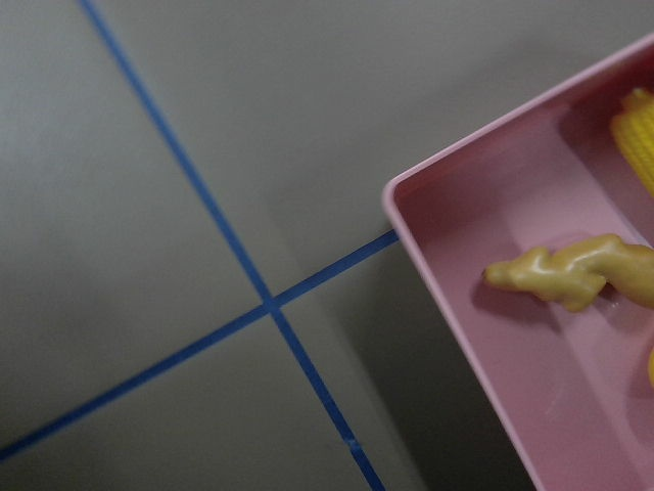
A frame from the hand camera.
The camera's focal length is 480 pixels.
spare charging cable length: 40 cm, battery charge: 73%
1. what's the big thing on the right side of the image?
It's a pink plastic bin or tray with a few items in it.
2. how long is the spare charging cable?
The spare charging cable is 40 cm long.
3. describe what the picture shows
A pink bin holding a tan knobby root-like item and yellow items, one like a corn cob, sits on a gray surface marked with crossing blue lines.
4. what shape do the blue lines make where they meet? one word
Cross
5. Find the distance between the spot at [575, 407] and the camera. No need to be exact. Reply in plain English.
Looks like 37 cm.
